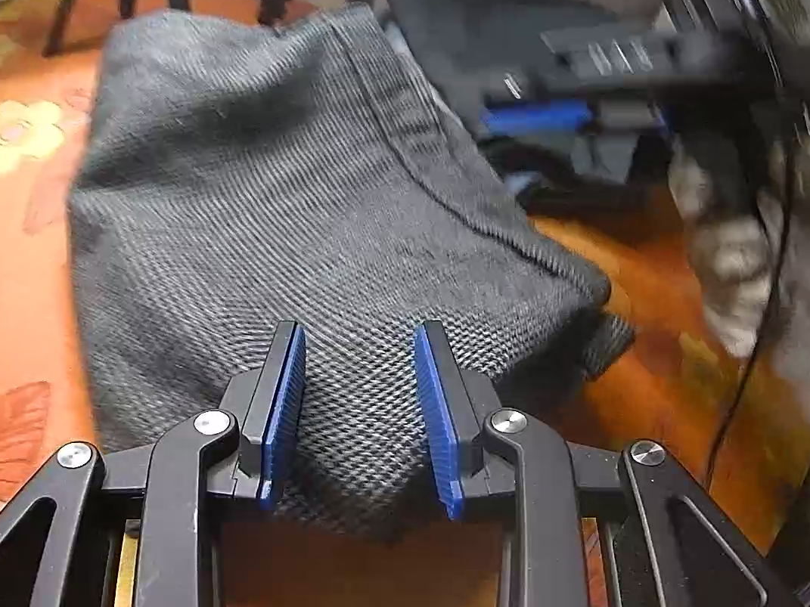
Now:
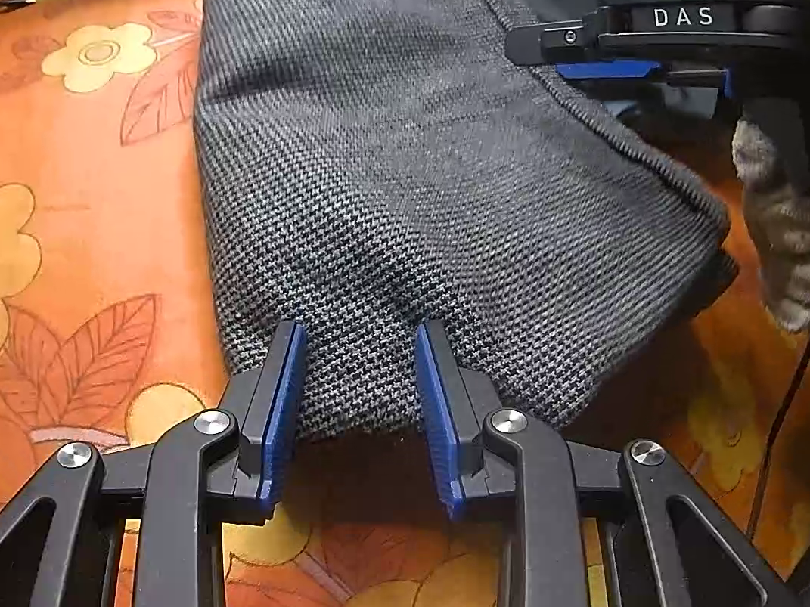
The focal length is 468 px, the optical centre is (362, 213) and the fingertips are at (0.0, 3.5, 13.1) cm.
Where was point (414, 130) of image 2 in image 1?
[249, 224]
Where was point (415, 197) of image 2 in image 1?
[237, 293]
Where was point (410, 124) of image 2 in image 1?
[246, 217]
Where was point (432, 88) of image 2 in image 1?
[277, 172]
